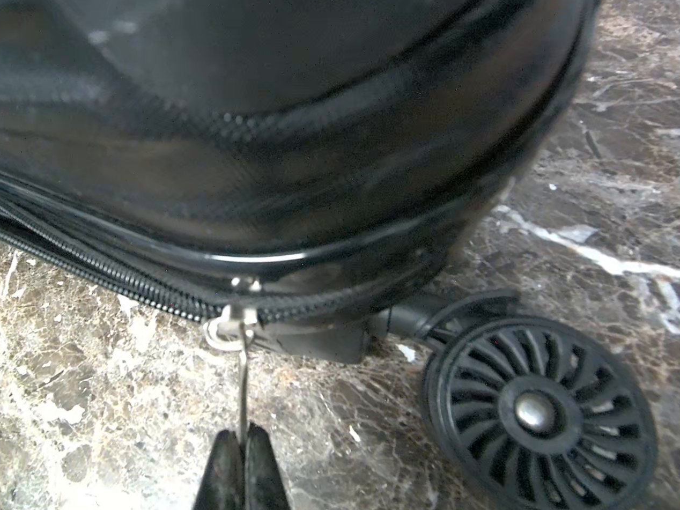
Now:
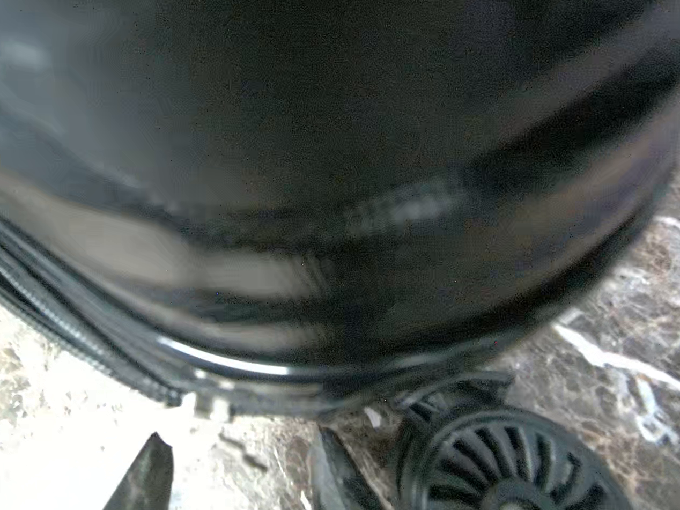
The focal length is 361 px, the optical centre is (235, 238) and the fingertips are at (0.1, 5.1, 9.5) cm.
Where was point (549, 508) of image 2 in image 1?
[561, 394]
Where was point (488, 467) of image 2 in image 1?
[503, 368]
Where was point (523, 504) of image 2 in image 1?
[537, 395]
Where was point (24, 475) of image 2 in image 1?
[101, 448]
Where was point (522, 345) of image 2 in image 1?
[541, 268]
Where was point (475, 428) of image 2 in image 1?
[487, 337]
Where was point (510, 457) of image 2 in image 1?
[521, 357]
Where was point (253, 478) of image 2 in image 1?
[304, 421]
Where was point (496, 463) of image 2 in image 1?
[509, 364]
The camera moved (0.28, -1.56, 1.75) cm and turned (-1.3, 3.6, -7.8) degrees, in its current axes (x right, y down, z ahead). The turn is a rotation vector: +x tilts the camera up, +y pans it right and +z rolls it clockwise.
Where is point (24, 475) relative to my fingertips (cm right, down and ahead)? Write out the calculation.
Match in image 1: (101, 448)
Lens distortion: small
With the camera's turn undone = (101, 448) rotated by (1.3, -3.6, 7.8) degrees = (49, 421)
Disparity in y = 421 - 475 = -54 px
Pixels from centre = 421 - 238 = 183 px
Depth = (focal length · move down - pixels from centre · move ahead) / disparity = (361 · (-1.56) - 183 · 1.75) / (-54) = (-563.16 - 320.25) / (-54) = -883.41 / (-54) = 16.4 cm
Right of the camera ≈ -9.6 cm
Down from the camera ≈ 10.1 cm
Offset = (right, down, depth) - fingertips = (-9.6, 10.1, 16.4) - (0.1, 5.1, 9.5) = (-9.7, 5.0, 6.9) cm
Between the fingers? no
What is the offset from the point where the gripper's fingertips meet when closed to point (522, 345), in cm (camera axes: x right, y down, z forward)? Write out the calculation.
Match in image 1: (541, 268)
Lens distortion: small, but non-square pixels can throw off triangulation
Depth ≈ 15.0 cm
Right of the camera ≈ 11.9 cm
Down from the camera ≈ 4.2 cm
Offset = (right, down, depth) - fingertips = (11.9, 4.2, 15.0) - (0.1, 5.1, 9.5) = (11.8, -0.9, 5.5) cm
Between the fingers? no
